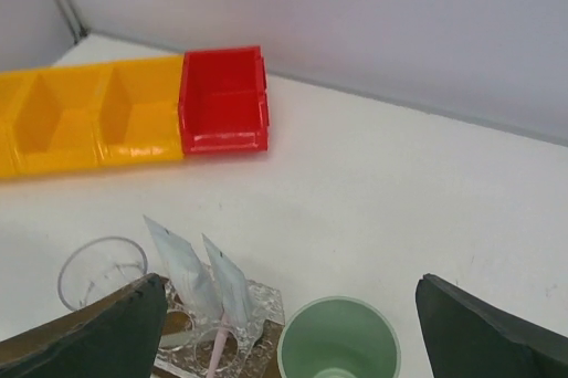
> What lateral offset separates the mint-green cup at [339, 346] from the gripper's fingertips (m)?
right by 0.040 m
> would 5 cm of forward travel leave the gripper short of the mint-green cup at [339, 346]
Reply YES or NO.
YES
